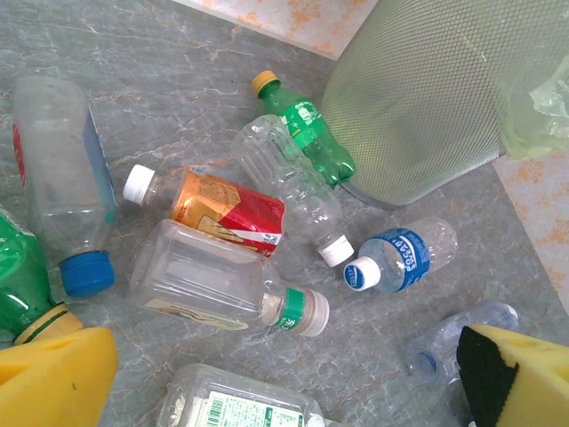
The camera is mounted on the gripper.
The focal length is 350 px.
<question>To center the gripper's aim on the yellow cap at (268, 76), which vertical direction in the camera picture?</question>
<answer>Up in the wrist-cam view.</answer>
<question>teleop check: sideways distance from claw to the yellow cap at (268, 76), in cm? Roughly is fine.</question>
<answer>My estimate is 2 cm to the left.</answer>
<question>Distance of the yellow cap at (268, 76) from the lens, in cm? Roughly is fine.</question>
<answer>The yellow cap at (268, 76) sits about 41 cm away.</answer>
<question>Would you say the green bottle at (331, 159) is left or right of the gripper?</question>
<answer>From what I can see, right.</answer>
<question>How far ahead, along the approach direction, is the blue-labelled bottle at (64, 171) from the gripper fingers, in cm? Roughly is fine.</question>
<answer>Around 15 cm forward.</answer>
